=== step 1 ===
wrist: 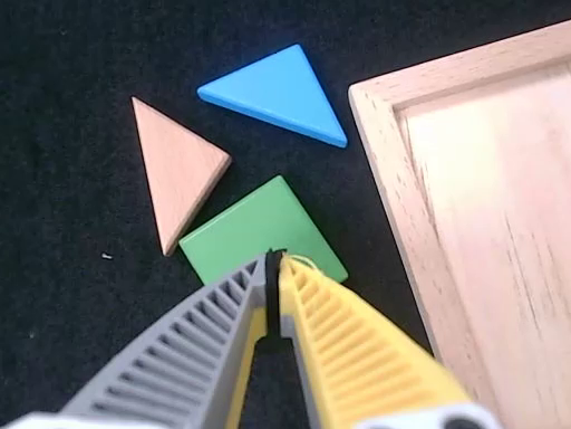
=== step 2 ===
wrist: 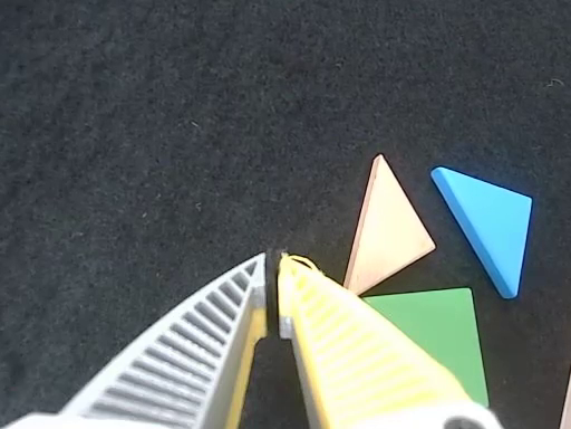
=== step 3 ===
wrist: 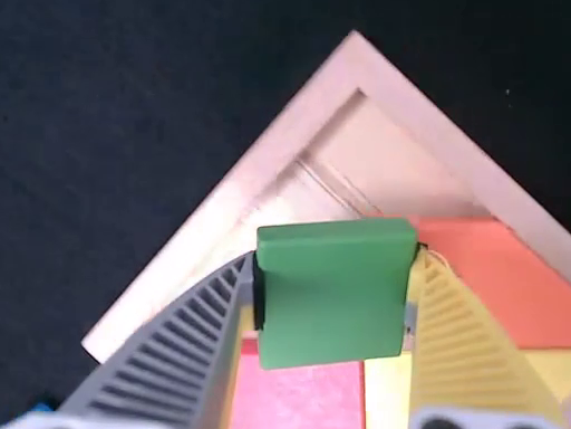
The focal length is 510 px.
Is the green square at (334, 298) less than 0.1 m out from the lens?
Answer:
Nope.
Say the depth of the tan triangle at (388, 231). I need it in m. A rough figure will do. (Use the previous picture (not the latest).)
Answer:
It's roughly 0.16 m from the lens.
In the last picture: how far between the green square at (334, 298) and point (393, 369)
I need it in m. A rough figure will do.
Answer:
Close to 0.04 m.
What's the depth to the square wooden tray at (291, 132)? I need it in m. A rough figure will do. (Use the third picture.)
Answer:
Close to 0.13 m.
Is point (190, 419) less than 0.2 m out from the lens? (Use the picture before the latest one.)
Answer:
Yep.
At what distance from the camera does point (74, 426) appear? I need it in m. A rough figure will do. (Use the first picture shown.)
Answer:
That's 0.07 m.
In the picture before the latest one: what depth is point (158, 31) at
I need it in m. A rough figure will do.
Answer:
About 0.17 m from the camera.
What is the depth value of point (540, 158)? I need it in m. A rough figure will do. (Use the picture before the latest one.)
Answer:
Somewhere near 0.18 m.
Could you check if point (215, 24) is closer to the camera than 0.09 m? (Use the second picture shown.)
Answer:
Nope.
